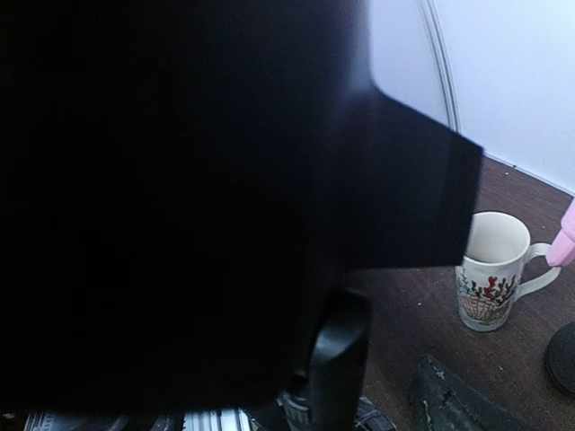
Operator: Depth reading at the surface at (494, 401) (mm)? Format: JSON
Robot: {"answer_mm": 248}
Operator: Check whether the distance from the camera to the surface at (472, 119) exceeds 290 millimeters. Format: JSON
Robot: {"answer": true}
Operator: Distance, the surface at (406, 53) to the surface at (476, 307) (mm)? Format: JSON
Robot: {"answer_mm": 651}
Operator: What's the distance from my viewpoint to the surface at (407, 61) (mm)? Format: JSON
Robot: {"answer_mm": 691}
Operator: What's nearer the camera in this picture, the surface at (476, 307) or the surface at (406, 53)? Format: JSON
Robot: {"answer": "surface at (476, 307)"}
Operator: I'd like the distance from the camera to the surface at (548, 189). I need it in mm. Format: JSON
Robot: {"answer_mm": 484}
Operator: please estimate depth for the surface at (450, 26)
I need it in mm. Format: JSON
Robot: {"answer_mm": 602}
